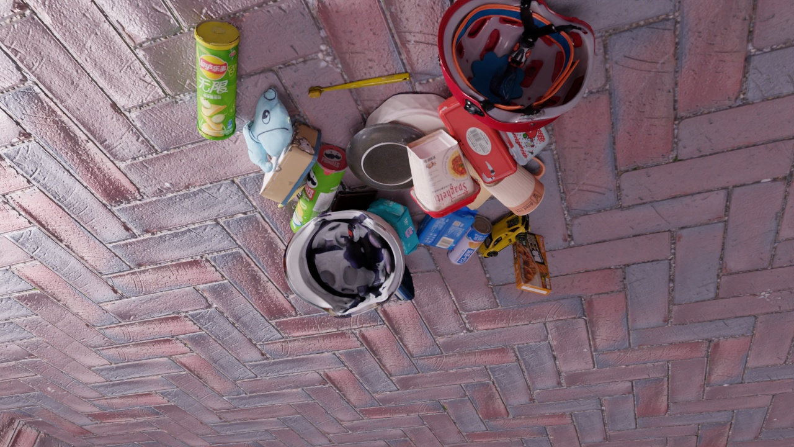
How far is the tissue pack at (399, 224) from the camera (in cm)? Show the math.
Edges: (374, 201), (416, 249)
Real size ≈ 14.2 cm
Apparent size = √((416 − 374)² + (249 − 201)²) = 64 px
Focal length ≈ 570 px
Depth = focal length × real size / apparent size = 570 × 14.2 / 64 = 126.5 cm
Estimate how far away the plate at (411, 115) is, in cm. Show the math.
Edges: (365, 125), (446, 126)
Real size ≈ 15.6 cm
Apparent size = √((446 − 365)² + (126 − 125)²) = 81 px
Depth = focal length × real size / apparent size = 570 × 15.6 / 81 = 109.8 cm
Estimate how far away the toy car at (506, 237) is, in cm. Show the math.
Edges: (478, 251), (528, 215)
Real size ≈ 13.9 cm
Apparent size = √((528 − 478)² + (251 − 215)²) = 62 px
Depth = focal length × real size / apparent size = 570 × 13.9 / 62 = 127.8 cm
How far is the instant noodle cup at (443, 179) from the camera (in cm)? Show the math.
Edges: (420, 138), (455, 211)
Real size ≈ 14.9 cm
Apparent size = √((455 − 420)² + (211 − 138)²) = 81 px
Depth = focal length × real size / apparent size = 570 × 14.9 / 81 = 104.9 cm
